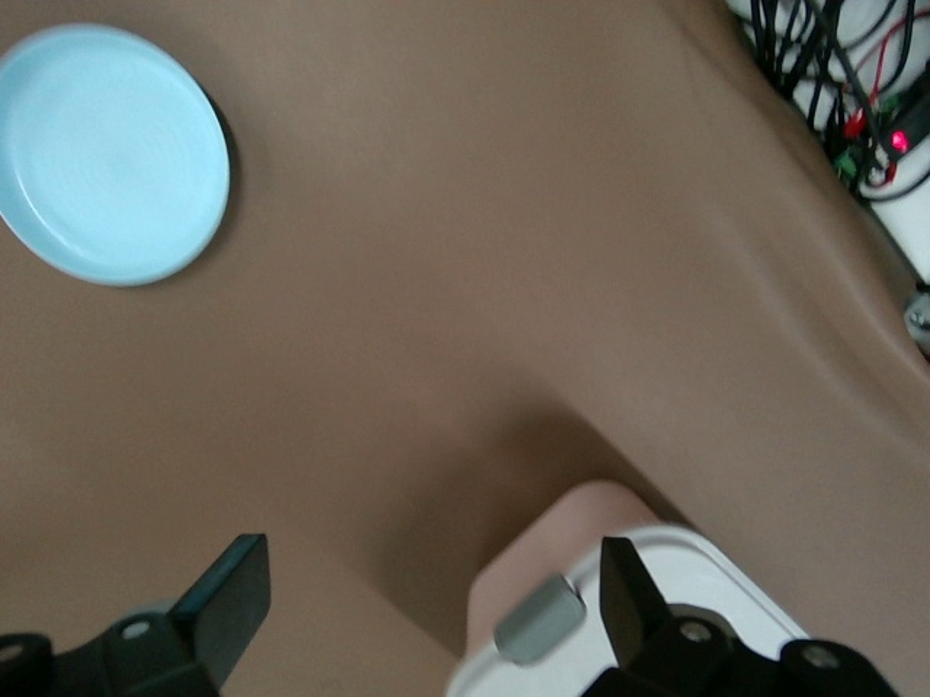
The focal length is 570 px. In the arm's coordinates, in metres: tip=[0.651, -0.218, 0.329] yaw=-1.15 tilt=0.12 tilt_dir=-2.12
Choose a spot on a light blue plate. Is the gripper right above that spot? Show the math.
Light blue plate: pixel (114, 159)
Spot straight below the gripper: (430, 354)
Error right in the image ≈ -0.244 m
Error up in the image ≈ 0.165 m
Image right, in the arm's axes = (cos(yaw), sin(yaw)) = (cos(-1.15), sin(-1.15)) = (0.408, -0.913)
Image up, in the arm's axes = (-sin(yaw), cos(yaw)) = (0.913, 0.408)
Move = error right · image right + error up · image up = -0.244 · (0.408, -0.913) + 0.165 · (0.913, 0.408) = (0.051, 0.290) m
Target = tip + move = (0.651, -0.218) + (0.051, 0.290) = (0.702, 0.072) m
Length of the move = √(0.051² + 0.290²) = 0.294 m
Lined up (within 0.02 m)? 0.294 ≥ 0.02, so no
